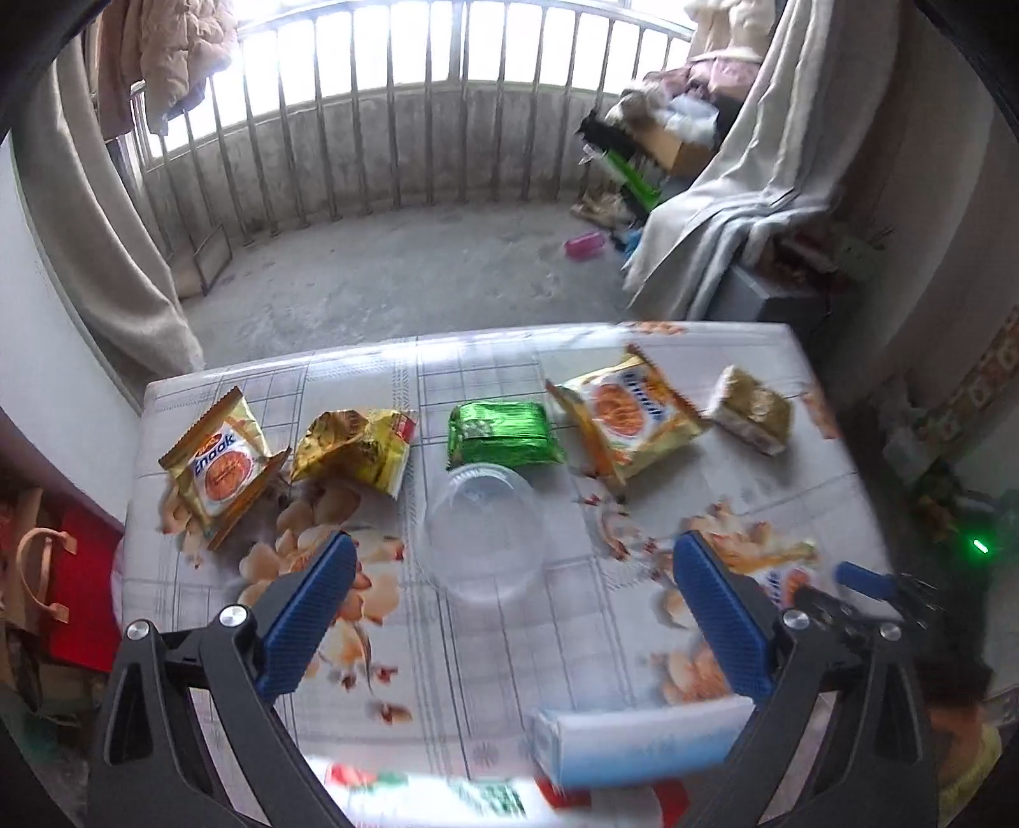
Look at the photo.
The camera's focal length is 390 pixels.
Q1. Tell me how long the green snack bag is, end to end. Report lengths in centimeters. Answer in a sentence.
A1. My estimate is 6.8 cm.

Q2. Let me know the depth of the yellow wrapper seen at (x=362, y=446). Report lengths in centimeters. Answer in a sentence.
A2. The depth is 22.9 cm.

